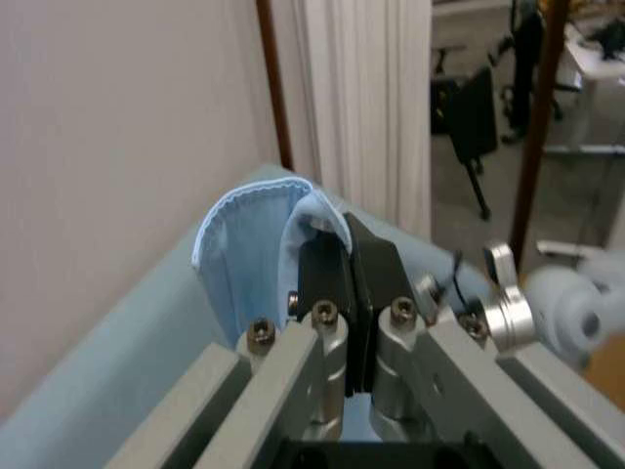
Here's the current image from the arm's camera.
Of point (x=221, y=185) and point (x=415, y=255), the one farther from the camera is point (x=221, y=185).
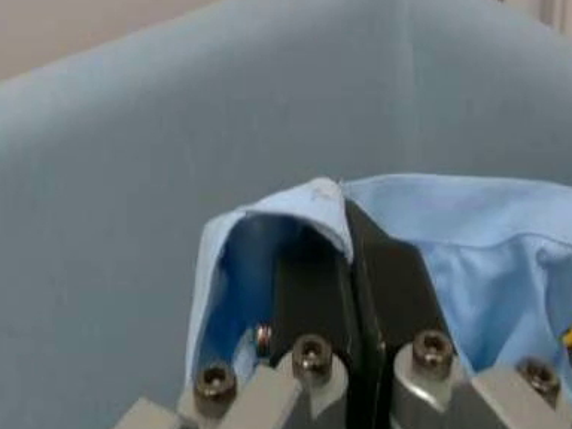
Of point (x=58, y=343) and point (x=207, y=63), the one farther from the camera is point (x=207, y=63).
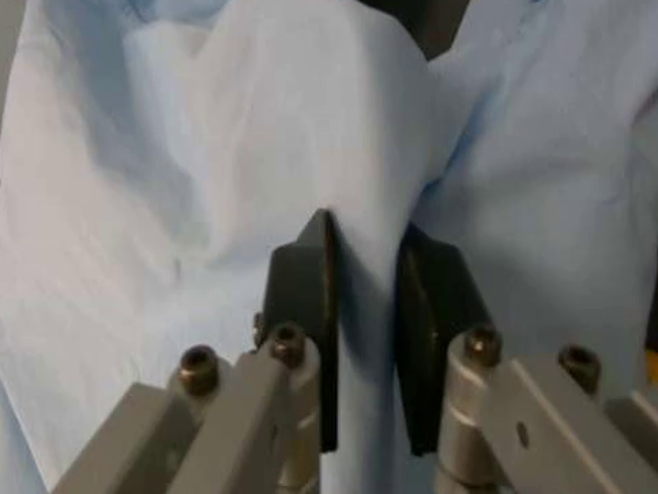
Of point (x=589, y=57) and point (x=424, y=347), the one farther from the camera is point (x=589, y=57).
